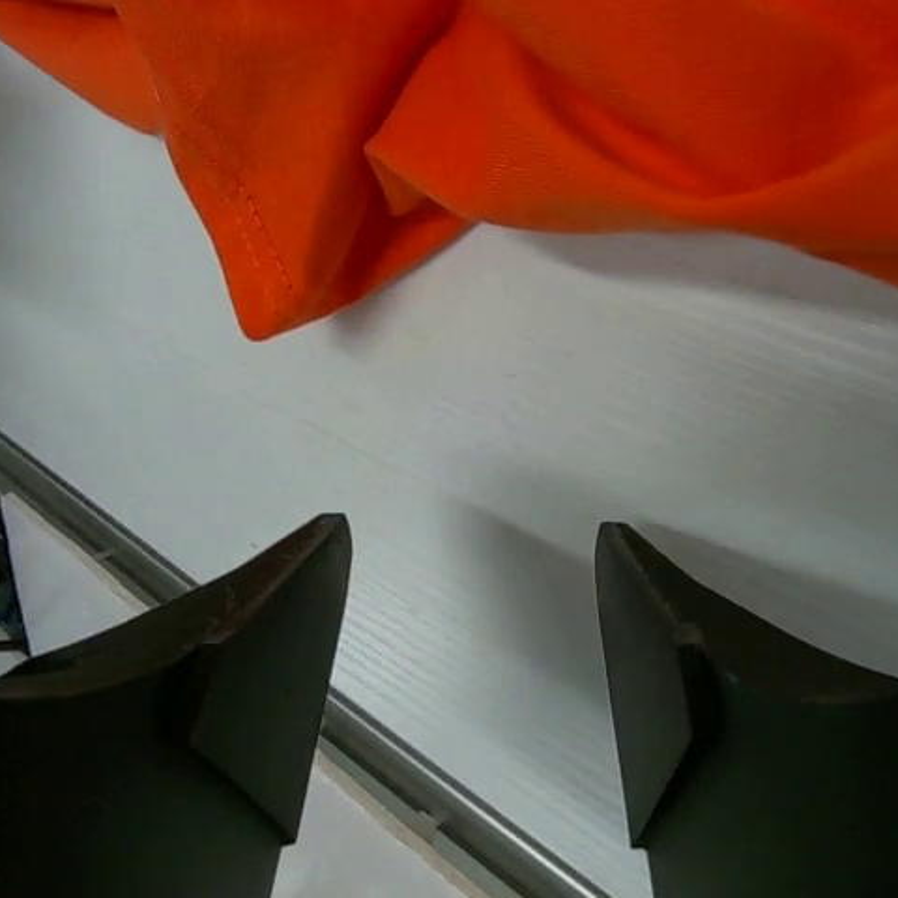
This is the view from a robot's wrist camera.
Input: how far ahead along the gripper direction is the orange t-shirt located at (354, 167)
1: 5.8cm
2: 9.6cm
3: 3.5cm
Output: 1
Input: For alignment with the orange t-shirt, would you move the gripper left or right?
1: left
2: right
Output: 1
